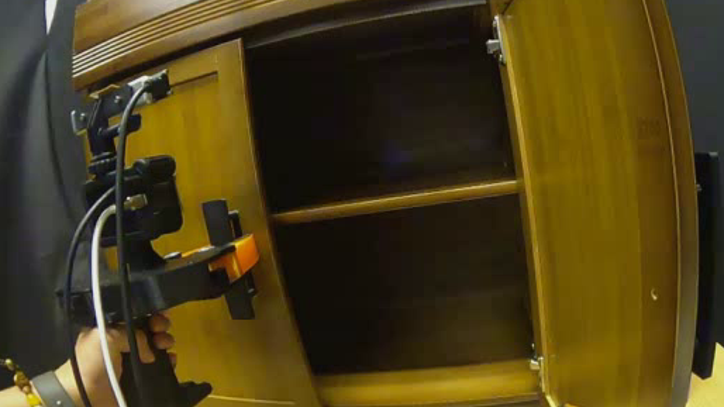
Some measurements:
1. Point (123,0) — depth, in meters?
It's roughly 0.505 meters from the lens.
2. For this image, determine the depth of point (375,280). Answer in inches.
Looks like 33.9 inches.
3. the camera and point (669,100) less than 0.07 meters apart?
no
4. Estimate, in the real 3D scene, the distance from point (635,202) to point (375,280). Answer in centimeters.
~71.3 centimeters
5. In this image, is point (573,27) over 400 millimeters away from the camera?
no
